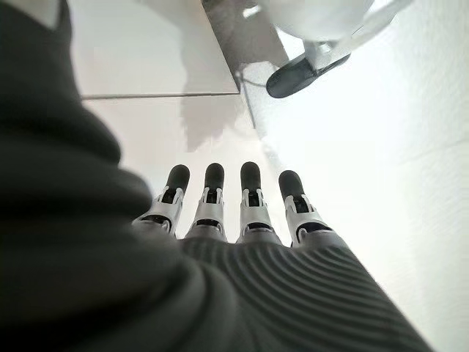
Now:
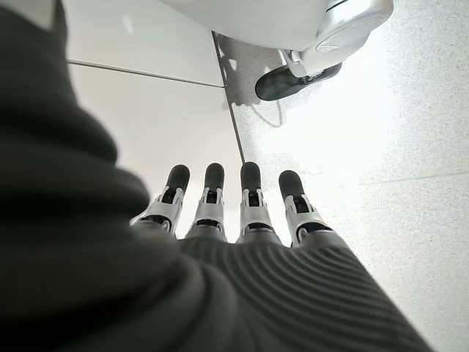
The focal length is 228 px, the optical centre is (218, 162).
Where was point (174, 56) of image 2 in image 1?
[197, 70]
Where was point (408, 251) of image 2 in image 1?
[446, 221]
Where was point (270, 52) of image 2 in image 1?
[274, 49]
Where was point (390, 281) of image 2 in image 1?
[432, 254]
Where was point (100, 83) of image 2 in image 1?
[155, 111]
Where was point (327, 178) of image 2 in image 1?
[352, 164]
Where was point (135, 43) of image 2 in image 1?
[169, 65]
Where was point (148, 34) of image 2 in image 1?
[175, 53]
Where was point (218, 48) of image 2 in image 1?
[222, 54]
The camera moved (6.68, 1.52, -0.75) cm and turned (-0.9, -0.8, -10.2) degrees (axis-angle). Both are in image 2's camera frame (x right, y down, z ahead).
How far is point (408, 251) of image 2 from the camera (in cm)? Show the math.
Same point in image 1: (446, 221)
Lens distortion: too large to triangulate
Estimated depth ≈ 58.5 cm
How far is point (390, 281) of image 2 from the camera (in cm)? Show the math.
Same point in image 1: (432, 254)
Lens distortion: too large to triangulate
Estimated depth ≈ 62.4 cm
